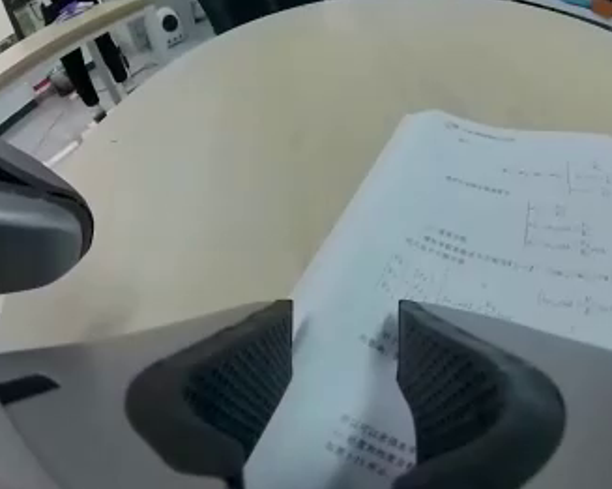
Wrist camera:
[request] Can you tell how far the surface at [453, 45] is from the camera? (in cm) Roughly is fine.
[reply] 26 centimetres.
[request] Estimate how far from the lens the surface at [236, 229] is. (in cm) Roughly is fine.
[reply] 16 centimetres.
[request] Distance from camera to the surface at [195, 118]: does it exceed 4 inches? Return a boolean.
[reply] True
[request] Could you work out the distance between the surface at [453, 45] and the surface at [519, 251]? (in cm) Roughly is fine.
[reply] 29 centimetres.
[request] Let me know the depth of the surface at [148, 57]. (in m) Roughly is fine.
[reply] 2.34 metres.
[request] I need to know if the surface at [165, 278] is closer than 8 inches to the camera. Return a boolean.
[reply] True
